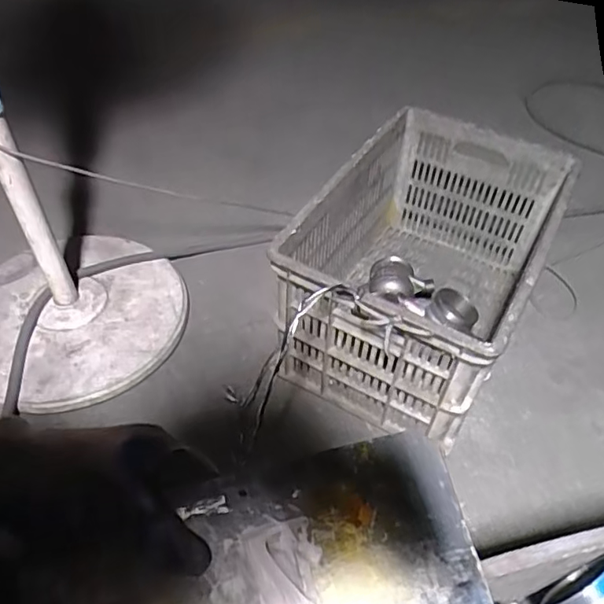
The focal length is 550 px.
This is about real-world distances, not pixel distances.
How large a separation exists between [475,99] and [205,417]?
3.423 ft

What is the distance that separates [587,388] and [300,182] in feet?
2.516

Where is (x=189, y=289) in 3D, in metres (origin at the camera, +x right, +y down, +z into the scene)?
(-0.209, -0.023, 1.033)

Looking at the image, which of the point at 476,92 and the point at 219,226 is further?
the point at 476,92

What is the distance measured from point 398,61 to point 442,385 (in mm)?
760

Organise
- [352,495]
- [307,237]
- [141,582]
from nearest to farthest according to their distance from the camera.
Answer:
[141,582]
[352,495]
[307,237]

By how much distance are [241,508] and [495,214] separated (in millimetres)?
813

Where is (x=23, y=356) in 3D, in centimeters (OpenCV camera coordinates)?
(-43.7, 8.6, 86.7)

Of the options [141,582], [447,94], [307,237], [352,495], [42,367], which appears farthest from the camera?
[447,94]

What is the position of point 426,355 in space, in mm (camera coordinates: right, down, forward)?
(157, 68, 699)

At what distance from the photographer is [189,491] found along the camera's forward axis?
31.2cm

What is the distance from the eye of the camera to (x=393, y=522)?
1.032 feet

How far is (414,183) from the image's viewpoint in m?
1.024

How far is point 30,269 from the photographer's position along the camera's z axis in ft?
3.179

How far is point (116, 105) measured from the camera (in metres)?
1.100

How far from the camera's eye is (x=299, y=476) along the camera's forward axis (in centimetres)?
32.1

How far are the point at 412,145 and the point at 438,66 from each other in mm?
388

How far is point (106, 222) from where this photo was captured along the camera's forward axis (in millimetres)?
1104

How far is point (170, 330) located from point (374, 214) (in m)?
0.422

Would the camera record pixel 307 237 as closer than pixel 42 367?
Yes

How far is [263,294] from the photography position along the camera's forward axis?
1004 millimetres

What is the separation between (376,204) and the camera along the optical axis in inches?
39.43
